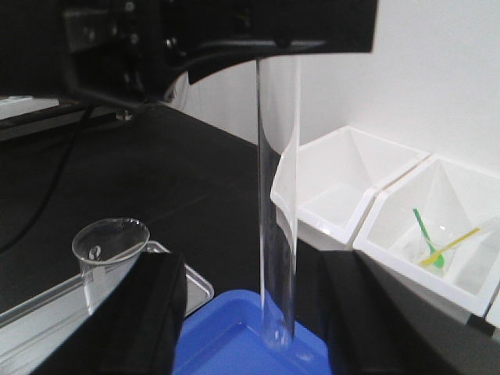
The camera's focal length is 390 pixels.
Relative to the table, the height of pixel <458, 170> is 100 mm.
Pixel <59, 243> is 0 mm above the table.
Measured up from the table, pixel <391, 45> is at 261 mm.
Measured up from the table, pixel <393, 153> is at 96 mm.
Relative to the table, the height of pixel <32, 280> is 0 mm.
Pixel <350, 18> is 344 mm above the table.
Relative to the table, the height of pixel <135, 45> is 325 mm.
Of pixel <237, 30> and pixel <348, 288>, pixel <348, 288> is lower.
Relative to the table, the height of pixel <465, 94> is 211 mm.
